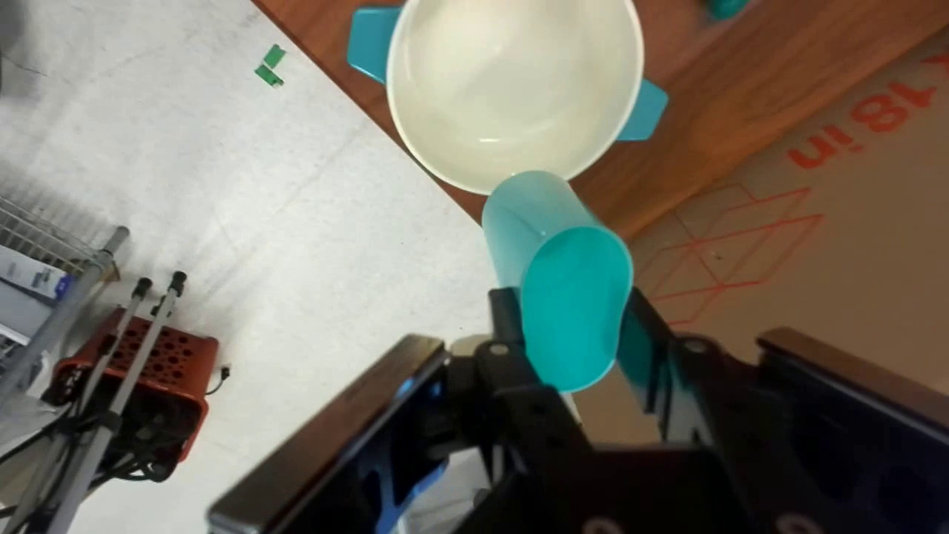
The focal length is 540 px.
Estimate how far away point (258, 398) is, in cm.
160.5
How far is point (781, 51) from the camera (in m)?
0.325
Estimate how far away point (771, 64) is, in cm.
32.9
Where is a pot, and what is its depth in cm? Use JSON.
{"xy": [511, 81], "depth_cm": 32.1}
